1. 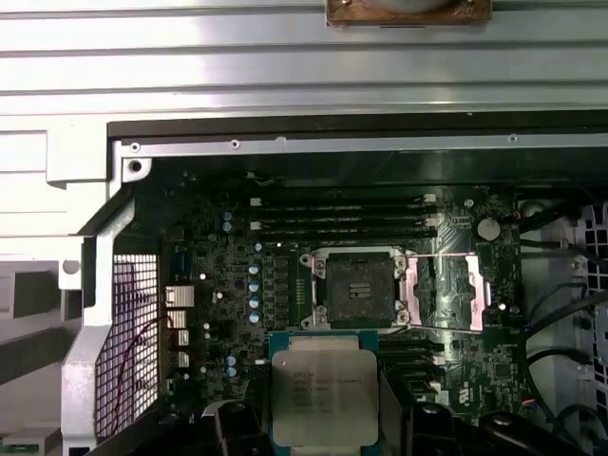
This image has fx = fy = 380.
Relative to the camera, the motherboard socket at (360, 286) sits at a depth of 33cm.
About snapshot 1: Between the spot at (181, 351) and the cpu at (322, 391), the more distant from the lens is the spot at (181, 351).
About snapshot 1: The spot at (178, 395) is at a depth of 31cm.
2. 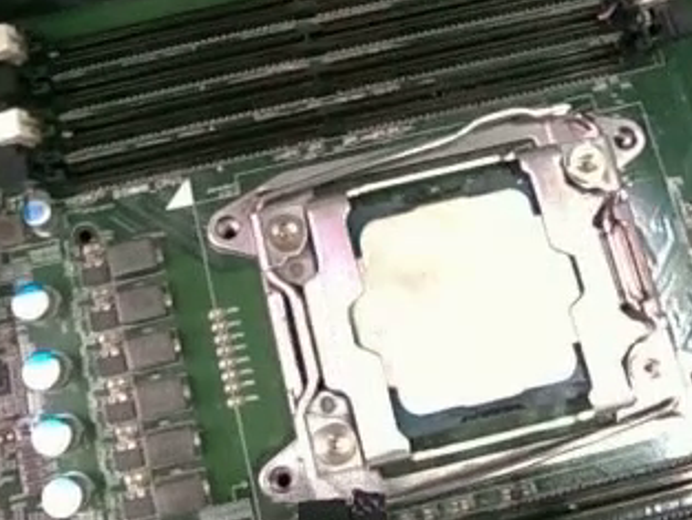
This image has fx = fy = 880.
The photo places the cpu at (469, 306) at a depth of 19cm.
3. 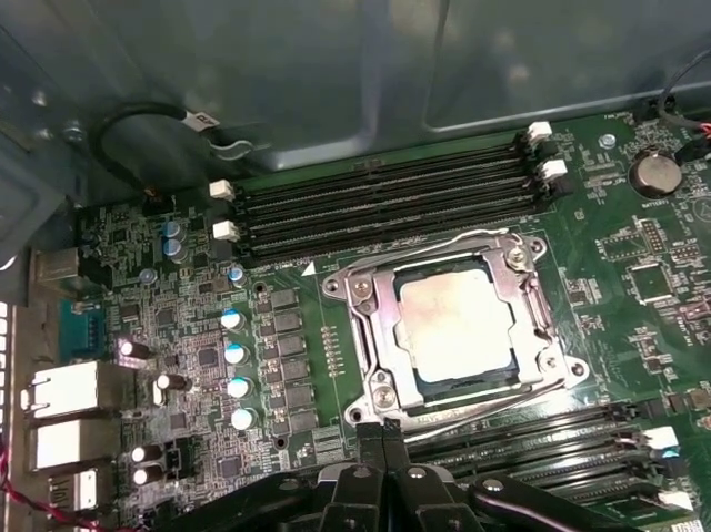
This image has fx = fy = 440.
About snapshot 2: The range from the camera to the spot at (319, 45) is 20cm.
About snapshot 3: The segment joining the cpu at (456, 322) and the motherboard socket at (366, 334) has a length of 4cm.
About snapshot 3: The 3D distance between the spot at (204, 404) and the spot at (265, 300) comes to 5cm.
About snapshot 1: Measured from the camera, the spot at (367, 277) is 33cm away.
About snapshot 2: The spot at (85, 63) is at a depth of 20cm.
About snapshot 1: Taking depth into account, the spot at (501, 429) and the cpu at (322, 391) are 7cm apart.
